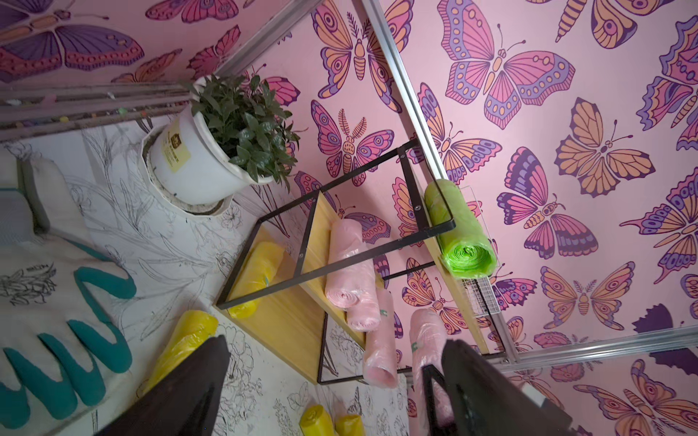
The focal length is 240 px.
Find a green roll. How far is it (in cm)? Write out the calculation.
Location: (469, 256)
Opposite edges: (429, 184), (479, 277)
Span in the image = sqrt((479 - 429)**2 + (277 - 184)**2) = 106 px
Actual span ~ 12.9 cm
Distance from the camera = focal length * actual span / span in the image = 240 * 12.9 / 106 = 29.2 cm
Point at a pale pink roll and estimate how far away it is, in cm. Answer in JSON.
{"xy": [379, 356], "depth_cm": 36.5}
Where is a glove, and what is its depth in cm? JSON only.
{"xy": [52, 314], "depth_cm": 22.2}
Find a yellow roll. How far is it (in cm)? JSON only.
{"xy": [197, 326], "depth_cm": 31.2}
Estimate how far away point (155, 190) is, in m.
0.36
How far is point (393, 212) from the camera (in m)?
0.75
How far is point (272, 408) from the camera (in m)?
0.41
